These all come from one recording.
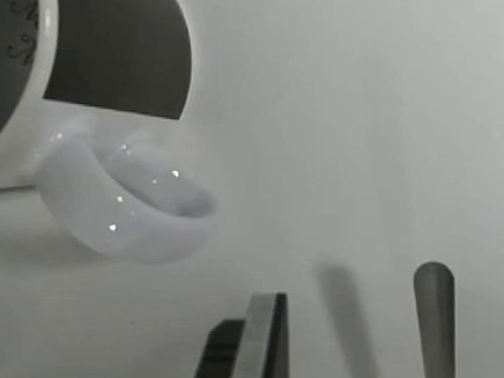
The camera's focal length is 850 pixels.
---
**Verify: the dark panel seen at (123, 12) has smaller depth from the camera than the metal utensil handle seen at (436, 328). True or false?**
True

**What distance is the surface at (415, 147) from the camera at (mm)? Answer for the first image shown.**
272 mm

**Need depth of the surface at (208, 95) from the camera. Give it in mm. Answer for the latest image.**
289 mm

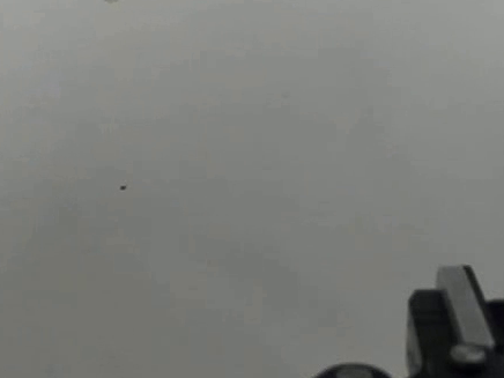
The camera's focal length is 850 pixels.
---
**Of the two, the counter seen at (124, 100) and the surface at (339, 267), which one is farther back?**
The counter seen at (124, 100)

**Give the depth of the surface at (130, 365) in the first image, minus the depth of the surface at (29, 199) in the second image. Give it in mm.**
-58 mm

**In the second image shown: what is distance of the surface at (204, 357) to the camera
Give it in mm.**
314 mm

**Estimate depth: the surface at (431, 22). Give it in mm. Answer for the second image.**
302 mm

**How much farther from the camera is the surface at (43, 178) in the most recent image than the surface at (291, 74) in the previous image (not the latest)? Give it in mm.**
74 mm

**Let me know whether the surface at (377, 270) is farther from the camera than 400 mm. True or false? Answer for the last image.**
False

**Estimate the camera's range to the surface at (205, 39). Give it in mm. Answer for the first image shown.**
289 mm

